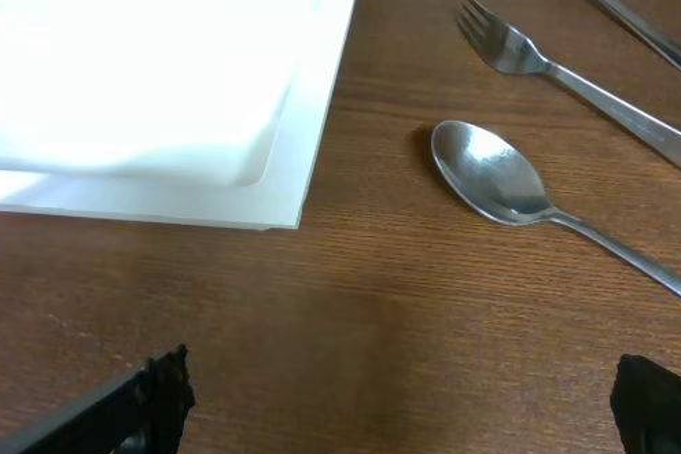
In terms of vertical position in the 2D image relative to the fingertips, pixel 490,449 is further down.
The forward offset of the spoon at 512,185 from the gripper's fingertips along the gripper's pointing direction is 5.2 in.
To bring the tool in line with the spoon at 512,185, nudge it right.
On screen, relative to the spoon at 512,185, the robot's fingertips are lower.
